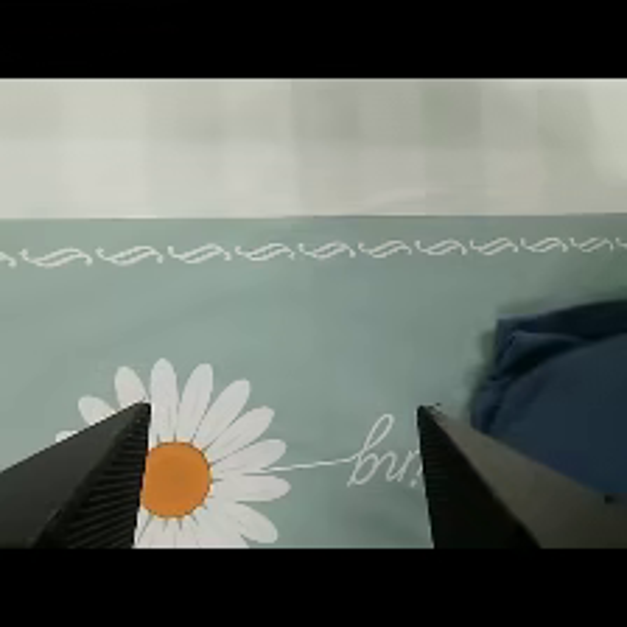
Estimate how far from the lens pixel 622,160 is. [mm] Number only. 422
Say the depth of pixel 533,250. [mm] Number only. 400
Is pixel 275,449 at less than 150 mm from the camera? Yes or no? No.
